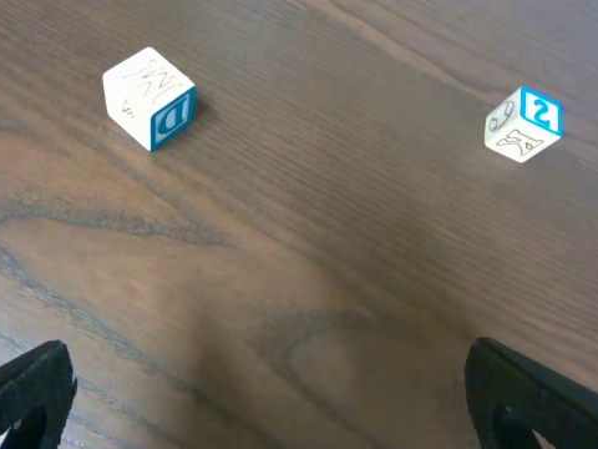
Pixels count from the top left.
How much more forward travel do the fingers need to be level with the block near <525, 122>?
170 millimeters
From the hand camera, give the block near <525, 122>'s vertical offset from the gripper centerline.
Up by 26 millimeters
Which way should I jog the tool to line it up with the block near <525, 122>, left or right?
Right
